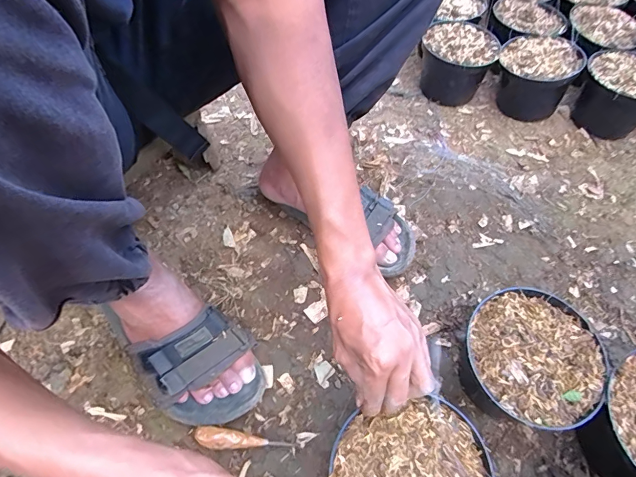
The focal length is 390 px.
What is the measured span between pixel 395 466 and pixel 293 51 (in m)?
0.370

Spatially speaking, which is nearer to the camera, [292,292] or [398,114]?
[292,292]

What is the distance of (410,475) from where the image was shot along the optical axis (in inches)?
13.85

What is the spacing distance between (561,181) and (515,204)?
0.356 ft

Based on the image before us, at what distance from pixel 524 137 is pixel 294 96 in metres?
0.573

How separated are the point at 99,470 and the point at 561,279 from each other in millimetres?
579

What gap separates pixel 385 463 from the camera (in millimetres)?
360

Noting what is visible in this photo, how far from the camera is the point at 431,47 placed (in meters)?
0.694

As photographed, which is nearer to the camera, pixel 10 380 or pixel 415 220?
pixel 10 380

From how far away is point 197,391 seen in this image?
473 millimetres

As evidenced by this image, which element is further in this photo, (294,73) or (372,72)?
(372,72)

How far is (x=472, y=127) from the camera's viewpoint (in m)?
0.726

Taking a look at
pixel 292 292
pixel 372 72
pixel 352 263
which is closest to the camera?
pixel 352 263

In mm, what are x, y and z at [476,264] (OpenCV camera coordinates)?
(241, 39, 569)

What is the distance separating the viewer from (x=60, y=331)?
0.550 m

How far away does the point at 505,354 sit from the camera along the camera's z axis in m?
0.402

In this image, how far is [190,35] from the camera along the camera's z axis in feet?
1.369

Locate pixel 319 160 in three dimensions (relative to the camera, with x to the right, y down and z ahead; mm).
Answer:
(3, -66, 329)

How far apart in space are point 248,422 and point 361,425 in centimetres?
16.4

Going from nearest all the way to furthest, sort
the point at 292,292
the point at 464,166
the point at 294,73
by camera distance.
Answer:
the point at 294,73 → the point at 292,292 → the point at 464,166

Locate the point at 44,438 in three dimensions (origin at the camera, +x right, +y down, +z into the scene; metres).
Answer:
(-0.186, 0.137, 0.287)

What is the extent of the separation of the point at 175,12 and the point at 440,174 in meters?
0.447

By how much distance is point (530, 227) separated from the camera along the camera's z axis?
0.592m
